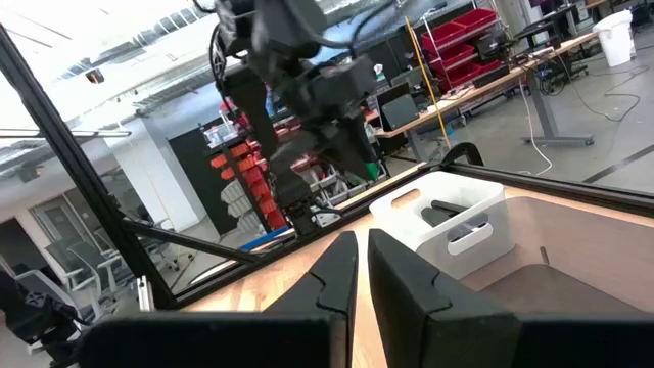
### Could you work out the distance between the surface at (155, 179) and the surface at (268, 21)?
498 cm

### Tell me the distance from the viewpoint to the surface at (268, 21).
31 cm

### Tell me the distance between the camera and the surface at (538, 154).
277 cm

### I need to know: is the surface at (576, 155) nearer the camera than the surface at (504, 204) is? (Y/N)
N

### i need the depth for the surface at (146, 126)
464 cm

